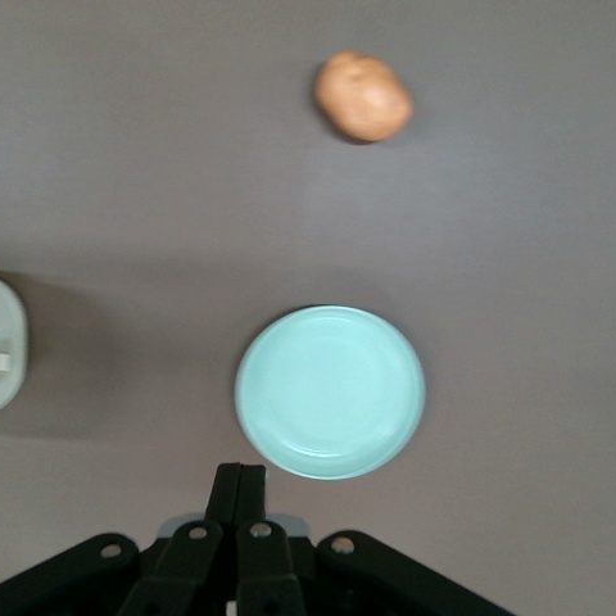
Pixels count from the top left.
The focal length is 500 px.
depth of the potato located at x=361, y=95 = 0.453 meters
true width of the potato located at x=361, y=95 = 0.070 meters
